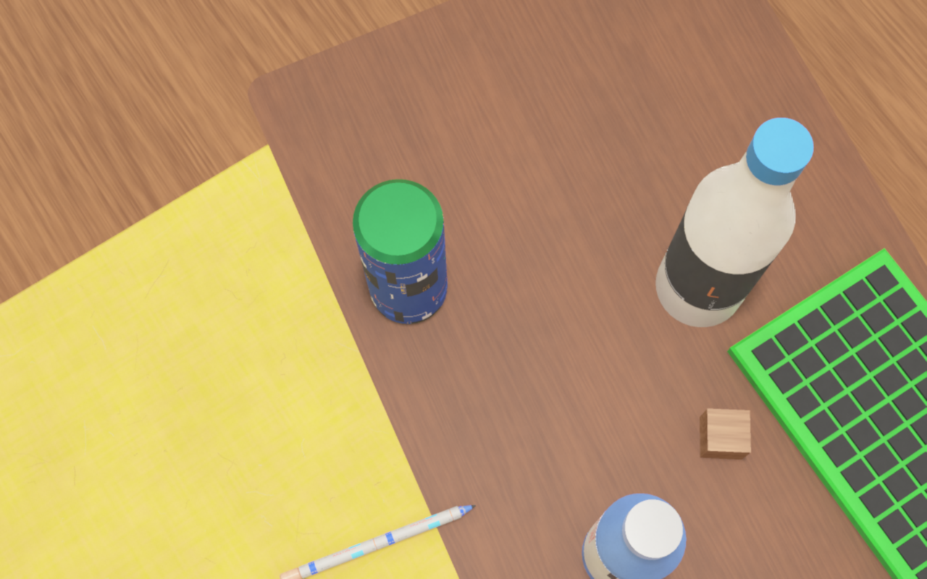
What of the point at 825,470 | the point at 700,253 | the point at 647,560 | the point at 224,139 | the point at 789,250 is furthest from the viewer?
the point at 224,139

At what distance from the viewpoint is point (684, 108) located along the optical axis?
0.86 metres

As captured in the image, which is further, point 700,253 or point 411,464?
point 411,464

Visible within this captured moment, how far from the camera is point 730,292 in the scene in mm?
739

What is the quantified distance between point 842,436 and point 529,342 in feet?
0.69

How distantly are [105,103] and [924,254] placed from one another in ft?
3.41

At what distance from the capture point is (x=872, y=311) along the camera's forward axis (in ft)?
2.62

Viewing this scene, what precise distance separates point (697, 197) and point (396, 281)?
0.18 meters

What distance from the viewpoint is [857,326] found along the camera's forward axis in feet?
2.62

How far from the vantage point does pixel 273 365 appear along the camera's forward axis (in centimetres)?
80.9

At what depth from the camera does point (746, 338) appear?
2.622 feet

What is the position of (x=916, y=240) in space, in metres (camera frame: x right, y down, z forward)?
(0.555, -0.060, 1.474)

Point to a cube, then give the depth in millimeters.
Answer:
(725, 433), 765 millimeters

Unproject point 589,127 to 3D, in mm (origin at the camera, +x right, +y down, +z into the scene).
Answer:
(90, -116, 860)

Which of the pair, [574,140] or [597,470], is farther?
[574,140]

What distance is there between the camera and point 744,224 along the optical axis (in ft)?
2.16

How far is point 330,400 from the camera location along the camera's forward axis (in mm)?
802

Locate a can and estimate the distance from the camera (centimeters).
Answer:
[402,250], 69.1 centimeters

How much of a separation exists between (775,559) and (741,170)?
10.90 inches
